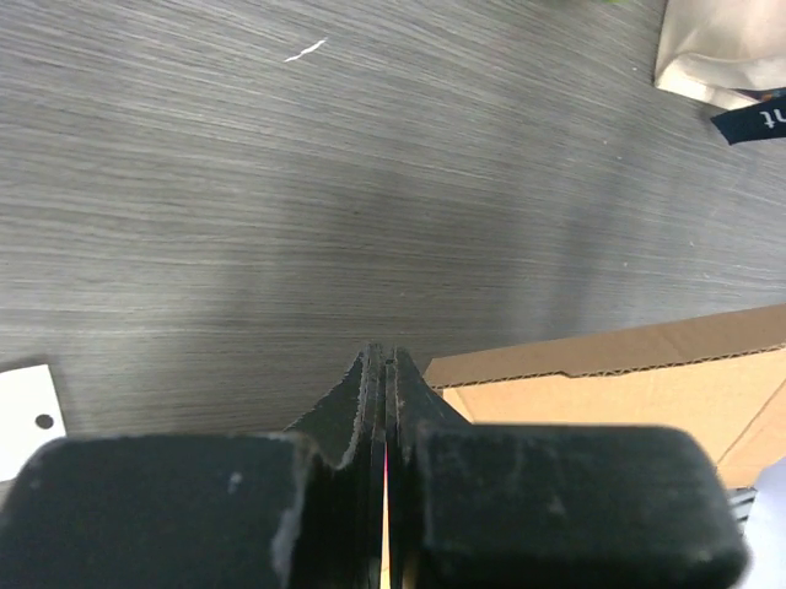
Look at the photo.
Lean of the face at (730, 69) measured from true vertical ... 10 degrees
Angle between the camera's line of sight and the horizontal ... 57 degrees
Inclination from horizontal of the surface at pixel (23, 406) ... 8 degrees
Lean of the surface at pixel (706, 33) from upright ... 3 degrees
